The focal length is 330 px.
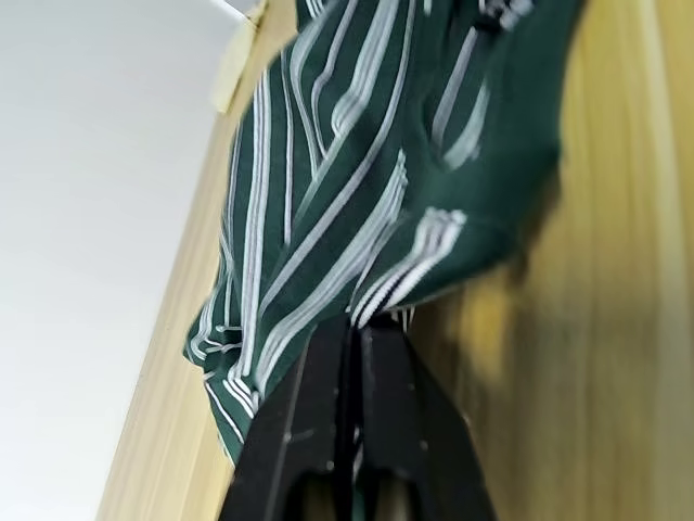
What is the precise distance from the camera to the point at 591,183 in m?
0.100

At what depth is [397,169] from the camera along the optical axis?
0.407 feet

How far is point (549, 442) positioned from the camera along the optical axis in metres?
0.090

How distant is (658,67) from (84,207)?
30.40 inches

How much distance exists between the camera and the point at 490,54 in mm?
113

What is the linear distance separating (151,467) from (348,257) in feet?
1.423

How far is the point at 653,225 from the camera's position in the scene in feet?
0.283

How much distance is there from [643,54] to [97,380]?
766 millimetres

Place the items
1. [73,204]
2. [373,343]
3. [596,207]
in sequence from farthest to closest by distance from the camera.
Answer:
[73,204], [596,207], [373,343]

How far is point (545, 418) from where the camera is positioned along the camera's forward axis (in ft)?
0.304

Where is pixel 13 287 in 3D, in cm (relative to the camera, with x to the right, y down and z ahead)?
(-55.1, 0.8, 52.7)

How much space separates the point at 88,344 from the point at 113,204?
0.263 meters

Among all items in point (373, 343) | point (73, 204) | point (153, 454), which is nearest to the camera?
point (373, 343)

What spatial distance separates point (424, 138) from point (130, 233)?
694 millimetres

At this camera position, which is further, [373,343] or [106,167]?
[106,167]

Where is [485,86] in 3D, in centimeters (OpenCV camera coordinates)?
(4.5, -6.6, 11.1)

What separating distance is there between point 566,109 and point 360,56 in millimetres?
90

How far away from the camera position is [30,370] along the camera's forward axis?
1.733 ft

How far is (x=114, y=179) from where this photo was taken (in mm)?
632

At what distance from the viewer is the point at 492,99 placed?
0.354 ft

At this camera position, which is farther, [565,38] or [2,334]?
[2,334]

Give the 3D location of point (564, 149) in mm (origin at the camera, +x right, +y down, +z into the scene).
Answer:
(65, -41, 102)

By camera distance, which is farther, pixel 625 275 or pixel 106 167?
pixel 106 167
